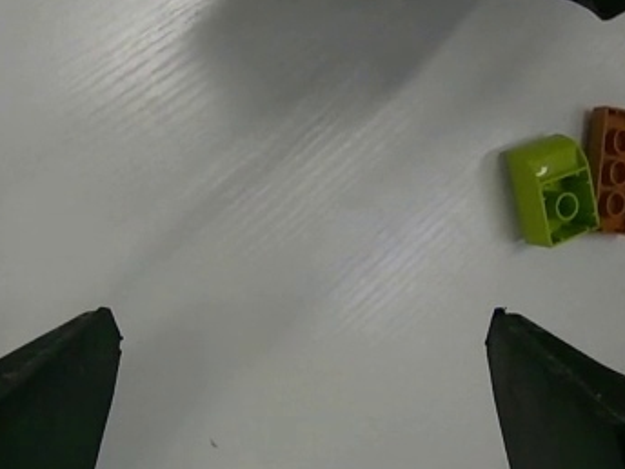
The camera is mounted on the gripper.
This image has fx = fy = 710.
Should a rope on the rounded yellow-green brick at x=553, y=188 be pulled leftwards to centre it in the frame? Answer in JSON.
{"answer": "yes"}
Pulling the rounded yellow-green brick at x=553, y=188 to centre it in the picture: is the leading edge its left or right side? Answer in JSON.
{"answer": "left"}
Would the orange-brown brick at x=620, y=169 be cut away before the middle if you cropped the photo bit by bit from its left side? Answer in JSON.
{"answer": "no"}
